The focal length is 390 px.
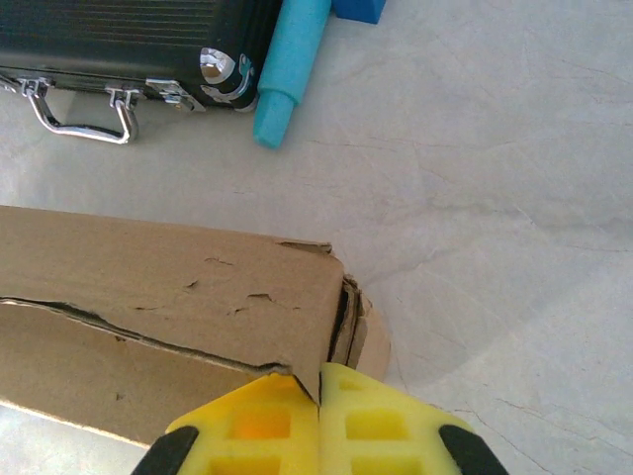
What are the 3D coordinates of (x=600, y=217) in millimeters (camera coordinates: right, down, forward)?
(167, -13, 222)

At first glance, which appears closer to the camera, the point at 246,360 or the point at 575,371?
the point at 246,360

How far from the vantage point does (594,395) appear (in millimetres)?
211

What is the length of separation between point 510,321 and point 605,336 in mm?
48

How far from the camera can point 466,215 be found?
242 mm

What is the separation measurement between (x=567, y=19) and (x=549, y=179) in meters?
0.105

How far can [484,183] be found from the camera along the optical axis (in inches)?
9.54

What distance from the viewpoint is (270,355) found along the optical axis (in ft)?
0.227

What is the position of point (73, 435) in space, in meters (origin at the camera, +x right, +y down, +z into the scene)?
(-0.183, 0.151, 0.296)

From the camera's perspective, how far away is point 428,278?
9.56 inches

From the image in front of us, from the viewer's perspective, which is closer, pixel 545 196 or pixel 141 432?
pixel 141 432

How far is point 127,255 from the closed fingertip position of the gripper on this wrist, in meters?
0.057

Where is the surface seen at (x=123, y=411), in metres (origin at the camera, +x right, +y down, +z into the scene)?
(-0.052, 0.048, 0.107)

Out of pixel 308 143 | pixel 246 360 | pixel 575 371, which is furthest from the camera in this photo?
pixel 308 143

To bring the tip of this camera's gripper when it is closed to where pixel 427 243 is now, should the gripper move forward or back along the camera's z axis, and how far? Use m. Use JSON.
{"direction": "forward", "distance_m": 0.153}

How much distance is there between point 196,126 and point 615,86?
283 mm

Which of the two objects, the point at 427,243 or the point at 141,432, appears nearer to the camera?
the point at 141,432

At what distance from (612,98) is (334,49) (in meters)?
0.180

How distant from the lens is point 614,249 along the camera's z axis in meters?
0.218

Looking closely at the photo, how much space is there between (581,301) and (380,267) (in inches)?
4.53

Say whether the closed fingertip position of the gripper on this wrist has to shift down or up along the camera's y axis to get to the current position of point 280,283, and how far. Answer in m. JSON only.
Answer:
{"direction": "up", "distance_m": 0.025}

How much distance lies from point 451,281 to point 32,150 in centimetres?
37.4

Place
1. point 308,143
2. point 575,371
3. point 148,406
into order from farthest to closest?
point 308,143 → point 575,371 → point 148,406

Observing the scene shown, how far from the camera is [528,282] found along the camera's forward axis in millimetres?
227

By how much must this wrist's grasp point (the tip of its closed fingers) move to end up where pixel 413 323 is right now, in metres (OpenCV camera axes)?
(0.062, 0.017, 0.148)

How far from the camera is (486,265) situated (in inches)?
9.25

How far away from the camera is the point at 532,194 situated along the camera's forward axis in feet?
0.767
